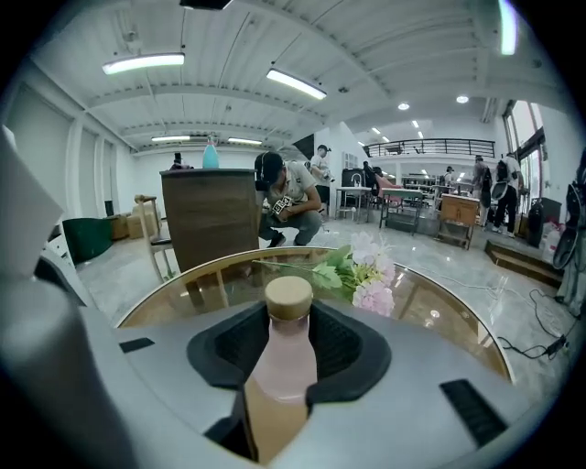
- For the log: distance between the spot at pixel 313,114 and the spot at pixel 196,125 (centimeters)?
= 318
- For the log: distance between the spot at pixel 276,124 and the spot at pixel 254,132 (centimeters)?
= 74
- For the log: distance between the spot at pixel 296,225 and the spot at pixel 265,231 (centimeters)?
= 31
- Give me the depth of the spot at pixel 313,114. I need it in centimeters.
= 288
